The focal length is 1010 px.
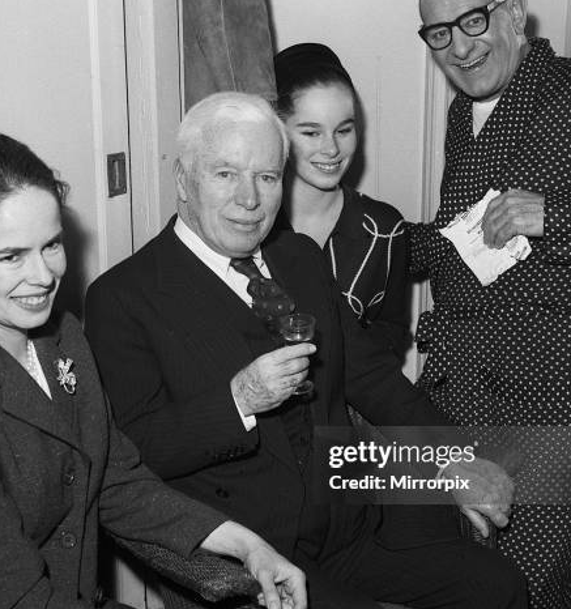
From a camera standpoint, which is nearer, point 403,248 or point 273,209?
point 273,209

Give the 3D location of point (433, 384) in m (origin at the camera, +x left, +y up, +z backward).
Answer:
(-0.40, -0.22, -2.79)

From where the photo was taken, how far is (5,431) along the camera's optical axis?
1.75 meters

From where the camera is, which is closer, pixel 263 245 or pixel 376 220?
pixel 263 245

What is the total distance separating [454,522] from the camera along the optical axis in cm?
241

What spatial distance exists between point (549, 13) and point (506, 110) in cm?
88

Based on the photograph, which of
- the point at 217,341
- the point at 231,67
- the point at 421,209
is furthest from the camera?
the point at 421,209

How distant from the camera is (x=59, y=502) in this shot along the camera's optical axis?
6.04 feet

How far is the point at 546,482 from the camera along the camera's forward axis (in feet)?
8.54

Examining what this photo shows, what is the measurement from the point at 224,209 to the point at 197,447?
1.74 ft

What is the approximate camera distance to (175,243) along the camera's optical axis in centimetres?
232

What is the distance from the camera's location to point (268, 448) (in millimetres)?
2240

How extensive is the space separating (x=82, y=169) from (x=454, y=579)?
1.38 meters

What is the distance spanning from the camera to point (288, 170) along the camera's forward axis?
284cm

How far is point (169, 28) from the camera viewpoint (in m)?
2.85

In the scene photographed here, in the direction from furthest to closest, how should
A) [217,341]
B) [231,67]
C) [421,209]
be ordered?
[421,209] → [231,67] → [217,341]

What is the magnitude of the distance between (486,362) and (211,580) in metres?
1.08

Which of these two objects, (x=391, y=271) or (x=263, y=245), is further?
(x=391, y=271)

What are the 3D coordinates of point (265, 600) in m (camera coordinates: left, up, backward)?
(0.04, -0.56, -1.90)

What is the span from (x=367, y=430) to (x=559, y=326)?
0.55 meters

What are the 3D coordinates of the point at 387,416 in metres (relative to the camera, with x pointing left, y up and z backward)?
(-0.26, -0.28, -2.55)

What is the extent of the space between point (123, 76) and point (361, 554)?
1.40 meters

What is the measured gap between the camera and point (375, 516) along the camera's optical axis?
7.99ft
